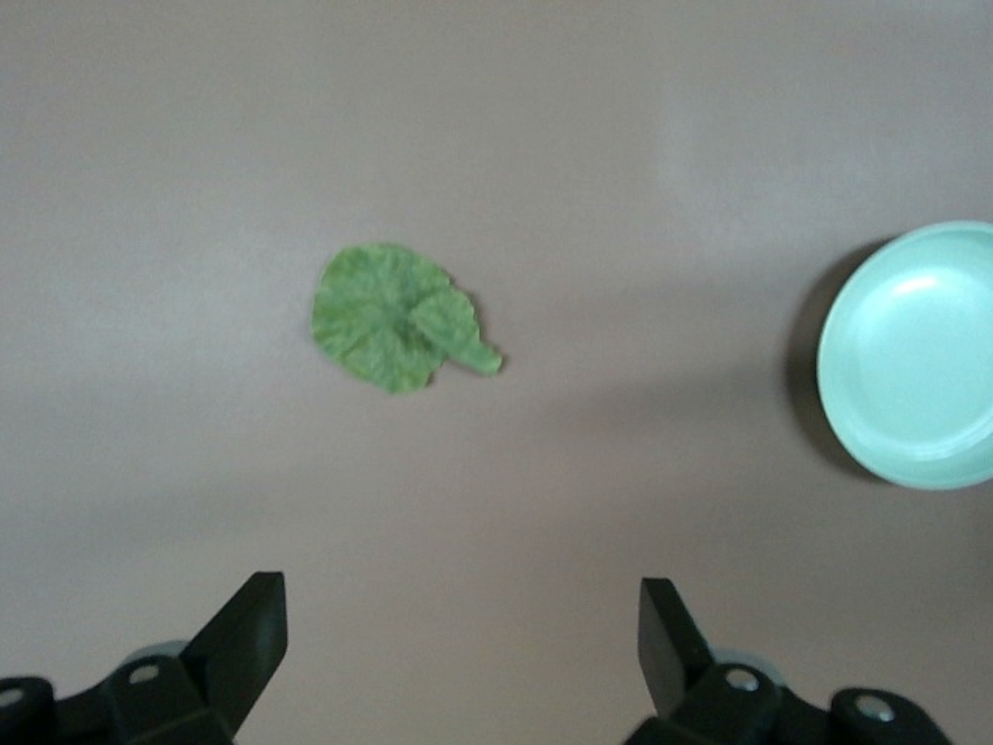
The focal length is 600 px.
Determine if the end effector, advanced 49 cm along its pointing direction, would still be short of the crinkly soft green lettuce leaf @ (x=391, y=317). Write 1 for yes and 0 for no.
0
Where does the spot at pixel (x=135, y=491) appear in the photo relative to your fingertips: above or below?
above
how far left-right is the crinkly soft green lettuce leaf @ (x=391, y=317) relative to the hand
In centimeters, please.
left by 7.3 cm
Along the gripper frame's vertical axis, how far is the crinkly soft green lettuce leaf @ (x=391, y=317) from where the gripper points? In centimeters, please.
up by 8.3 cm
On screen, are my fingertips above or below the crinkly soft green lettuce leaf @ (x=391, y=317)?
below
